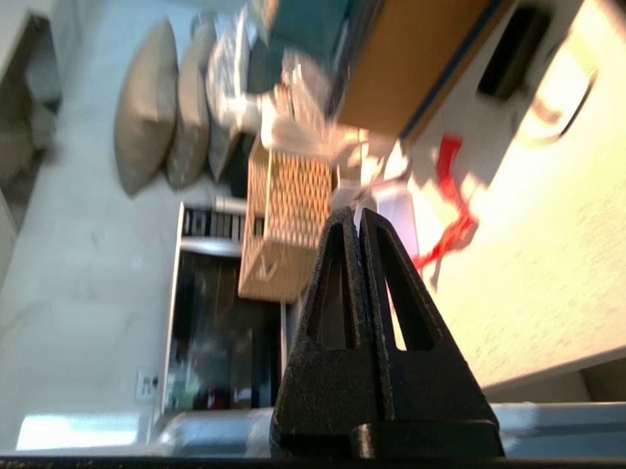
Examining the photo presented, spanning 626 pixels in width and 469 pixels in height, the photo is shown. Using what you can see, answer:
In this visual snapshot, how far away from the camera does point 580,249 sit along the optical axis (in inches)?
12.88

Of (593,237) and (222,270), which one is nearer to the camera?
(593,237)

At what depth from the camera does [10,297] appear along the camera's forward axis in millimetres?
1316

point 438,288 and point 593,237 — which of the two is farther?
point 438,288

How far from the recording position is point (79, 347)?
1.33 meters

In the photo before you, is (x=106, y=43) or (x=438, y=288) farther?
(x=106, y=43)

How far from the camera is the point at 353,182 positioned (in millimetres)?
773

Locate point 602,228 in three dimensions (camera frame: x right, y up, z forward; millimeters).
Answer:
(220, 4, 311)

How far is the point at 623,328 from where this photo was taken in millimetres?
287

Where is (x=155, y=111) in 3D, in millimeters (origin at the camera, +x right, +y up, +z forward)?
(-476, 373, 1276)

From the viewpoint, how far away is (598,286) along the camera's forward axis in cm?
30.8

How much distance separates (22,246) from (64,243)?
121 millimetres

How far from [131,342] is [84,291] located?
0.761 ft

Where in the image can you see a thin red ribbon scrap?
[463,221]

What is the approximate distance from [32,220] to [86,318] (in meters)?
0.39

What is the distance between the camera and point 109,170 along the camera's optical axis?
1594 mm

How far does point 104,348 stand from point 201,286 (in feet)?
1.80

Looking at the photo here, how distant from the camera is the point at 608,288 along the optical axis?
0.30 meters
